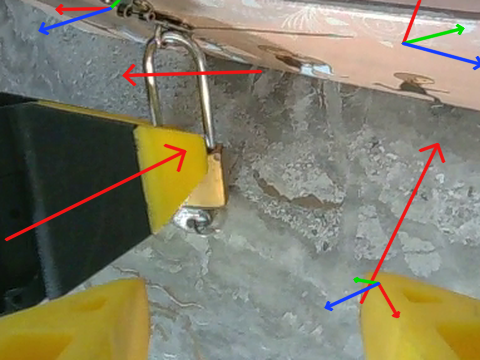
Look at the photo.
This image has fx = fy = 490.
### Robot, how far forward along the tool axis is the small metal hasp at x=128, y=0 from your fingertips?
about 9 centimeters

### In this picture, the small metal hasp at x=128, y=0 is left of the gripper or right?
left

